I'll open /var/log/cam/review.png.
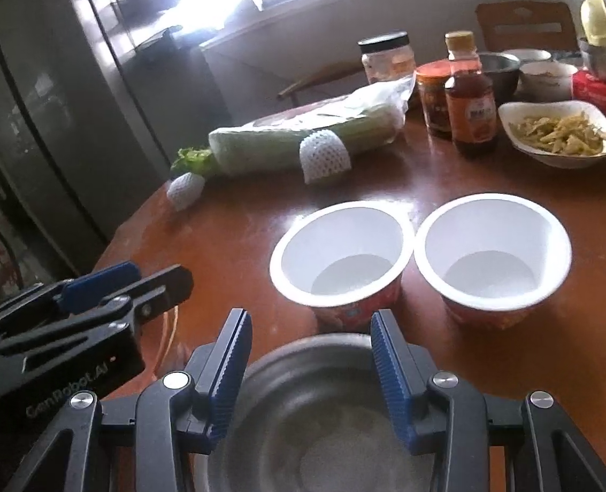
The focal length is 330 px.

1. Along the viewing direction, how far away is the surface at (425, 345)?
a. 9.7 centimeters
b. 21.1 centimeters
b
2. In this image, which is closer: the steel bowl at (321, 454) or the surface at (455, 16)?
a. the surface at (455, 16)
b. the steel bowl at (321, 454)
b
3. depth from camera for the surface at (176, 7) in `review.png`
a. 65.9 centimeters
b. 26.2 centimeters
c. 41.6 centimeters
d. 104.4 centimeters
d
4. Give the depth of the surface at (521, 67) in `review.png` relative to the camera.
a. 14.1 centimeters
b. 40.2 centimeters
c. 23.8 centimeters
b
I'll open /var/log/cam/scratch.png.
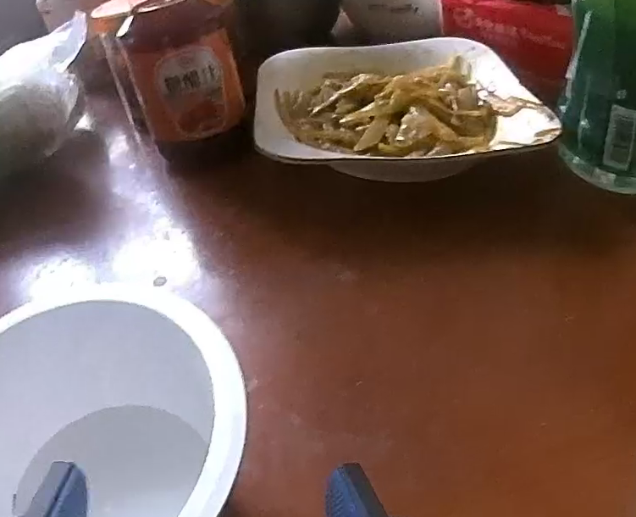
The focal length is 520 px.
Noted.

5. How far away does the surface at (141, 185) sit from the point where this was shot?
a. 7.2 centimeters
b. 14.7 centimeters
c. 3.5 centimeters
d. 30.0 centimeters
d
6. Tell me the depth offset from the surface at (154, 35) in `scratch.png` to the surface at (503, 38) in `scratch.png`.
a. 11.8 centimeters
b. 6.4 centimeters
b
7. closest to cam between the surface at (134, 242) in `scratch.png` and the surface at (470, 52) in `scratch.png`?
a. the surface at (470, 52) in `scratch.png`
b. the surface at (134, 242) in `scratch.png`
b
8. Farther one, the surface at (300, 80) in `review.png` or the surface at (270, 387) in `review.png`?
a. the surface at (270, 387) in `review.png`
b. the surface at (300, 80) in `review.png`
b
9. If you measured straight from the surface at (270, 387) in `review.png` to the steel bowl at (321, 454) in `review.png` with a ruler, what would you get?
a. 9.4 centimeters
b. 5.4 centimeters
b
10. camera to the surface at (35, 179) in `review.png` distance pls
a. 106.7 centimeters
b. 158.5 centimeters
a
